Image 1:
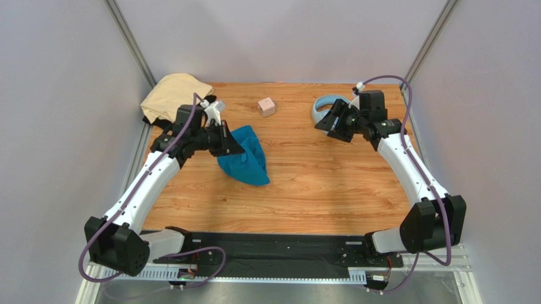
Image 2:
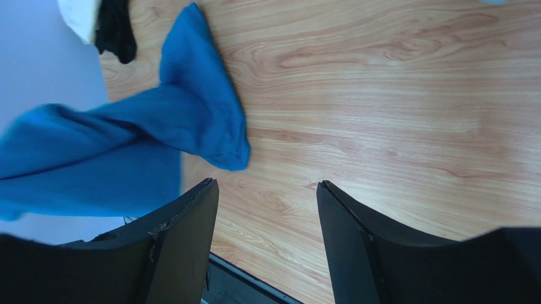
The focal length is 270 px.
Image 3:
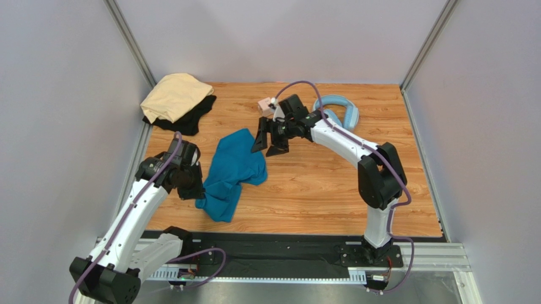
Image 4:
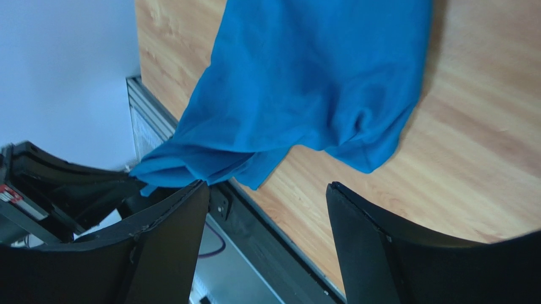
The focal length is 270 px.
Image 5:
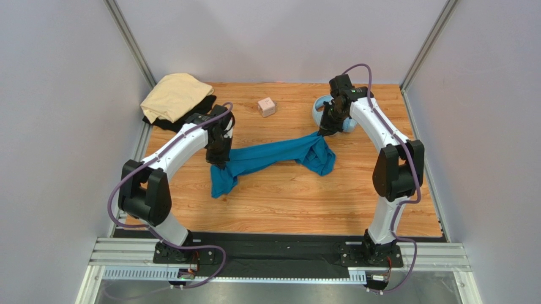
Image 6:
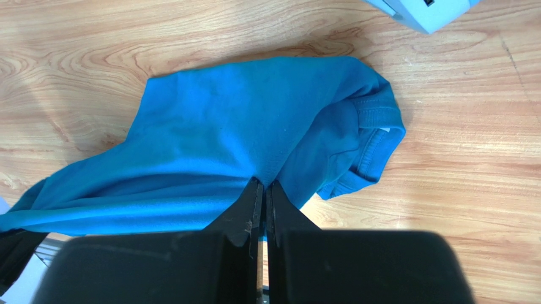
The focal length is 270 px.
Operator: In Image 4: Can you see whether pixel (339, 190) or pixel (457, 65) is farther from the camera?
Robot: pixel (457, 65)
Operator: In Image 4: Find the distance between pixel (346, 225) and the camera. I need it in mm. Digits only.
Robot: 108
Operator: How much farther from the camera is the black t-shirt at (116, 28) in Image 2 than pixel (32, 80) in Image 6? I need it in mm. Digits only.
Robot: 191
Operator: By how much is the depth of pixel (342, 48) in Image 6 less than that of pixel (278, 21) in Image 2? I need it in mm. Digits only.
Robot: 111
